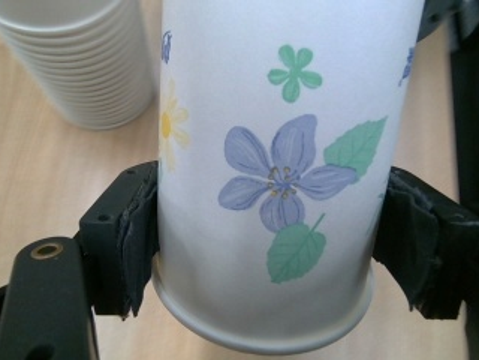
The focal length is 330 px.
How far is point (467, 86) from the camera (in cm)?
29.7
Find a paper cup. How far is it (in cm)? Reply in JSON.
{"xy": [285, 71], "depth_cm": 5.9}
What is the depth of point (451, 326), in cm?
21.2
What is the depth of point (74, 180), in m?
0.214
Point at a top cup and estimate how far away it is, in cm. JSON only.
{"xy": [62, 18], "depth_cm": 13.5}
